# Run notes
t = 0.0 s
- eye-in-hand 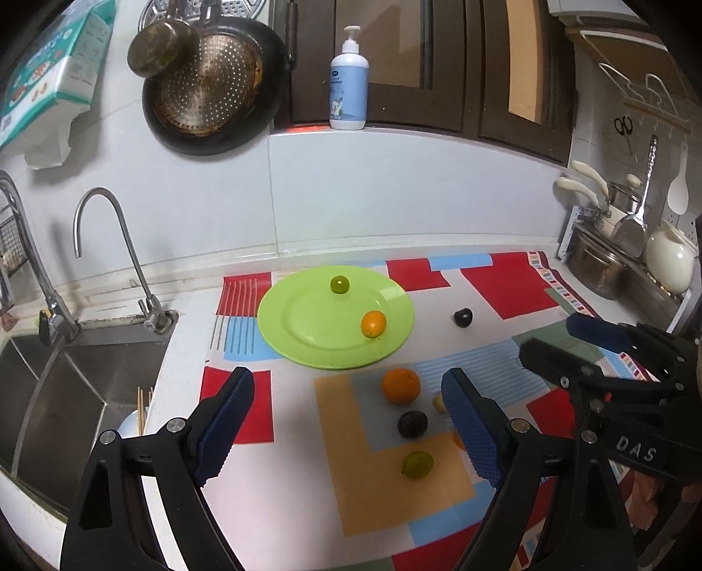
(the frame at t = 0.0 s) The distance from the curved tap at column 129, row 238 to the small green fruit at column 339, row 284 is 33.7cm.
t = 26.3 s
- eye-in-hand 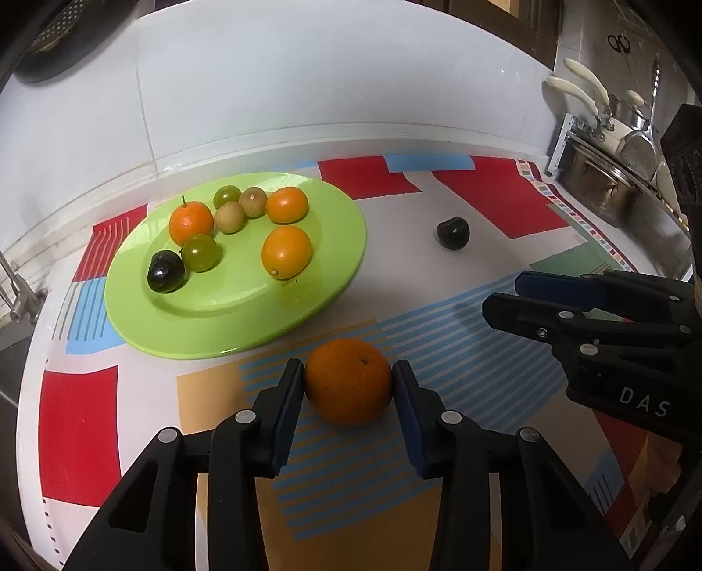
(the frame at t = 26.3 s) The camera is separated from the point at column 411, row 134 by 31.9cm.
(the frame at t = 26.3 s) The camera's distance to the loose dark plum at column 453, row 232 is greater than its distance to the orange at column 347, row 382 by 10.4cm.
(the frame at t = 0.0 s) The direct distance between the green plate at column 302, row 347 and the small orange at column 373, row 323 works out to 9.3cm.
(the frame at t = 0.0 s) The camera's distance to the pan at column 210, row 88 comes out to 23.9cm.
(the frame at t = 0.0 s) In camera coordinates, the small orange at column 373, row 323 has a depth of 34.1cm.
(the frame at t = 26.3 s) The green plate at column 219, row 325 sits 14.5cm from the camera.
